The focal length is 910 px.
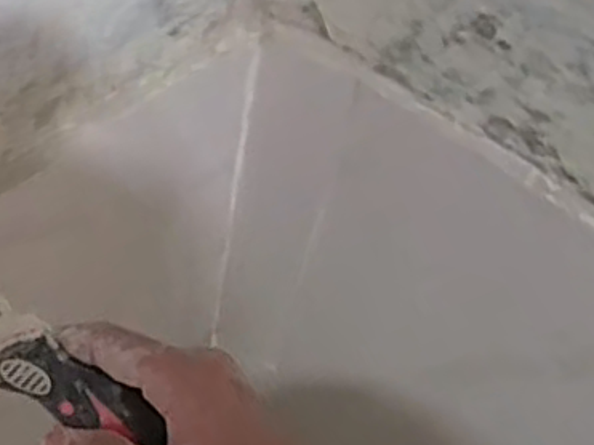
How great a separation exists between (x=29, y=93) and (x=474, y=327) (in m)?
0.439

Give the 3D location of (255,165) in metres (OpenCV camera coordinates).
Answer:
(-0.038, -0.051, 0.810)

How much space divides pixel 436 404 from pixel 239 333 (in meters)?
0.230

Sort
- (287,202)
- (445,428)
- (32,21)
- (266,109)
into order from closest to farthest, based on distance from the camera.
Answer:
(32,21) → (266,109) → (287,202) → (445,428)

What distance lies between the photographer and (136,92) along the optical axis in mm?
635

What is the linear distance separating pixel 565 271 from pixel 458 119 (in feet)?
0.455

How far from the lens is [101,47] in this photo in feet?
1.878

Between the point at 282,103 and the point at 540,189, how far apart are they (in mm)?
215

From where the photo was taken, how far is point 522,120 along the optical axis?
2.000 feet

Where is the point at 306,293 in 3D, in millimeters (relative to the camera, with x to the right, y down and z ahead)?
(8, 70, 905)

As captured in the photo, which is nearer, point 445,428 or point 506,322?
point 506,322

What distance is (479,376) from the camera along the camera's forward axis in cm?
84.2

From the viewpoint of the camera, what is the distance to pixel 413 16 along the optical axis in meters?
0.611

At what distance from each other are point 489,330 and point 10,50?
472 millimetres

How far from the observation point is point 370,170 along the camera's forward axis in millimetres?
740

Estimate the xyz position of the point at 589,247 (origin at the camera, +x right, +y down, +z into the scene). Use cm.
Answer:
(19.4, 1.6, 63.8)

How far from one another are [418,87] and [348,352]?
1.220ft

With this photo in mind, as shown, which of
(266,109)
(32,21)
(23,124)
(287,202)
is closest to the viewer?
(32,21)

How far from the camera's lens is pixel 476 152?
2.123ft

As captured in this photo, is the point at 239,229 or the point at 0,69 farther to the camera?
the point at 239,229

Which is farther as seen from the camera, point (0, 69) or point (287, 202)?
point (287, 202)

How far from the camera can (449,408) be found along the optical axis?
901mm

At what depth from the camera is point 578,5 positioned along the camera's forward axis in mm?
536
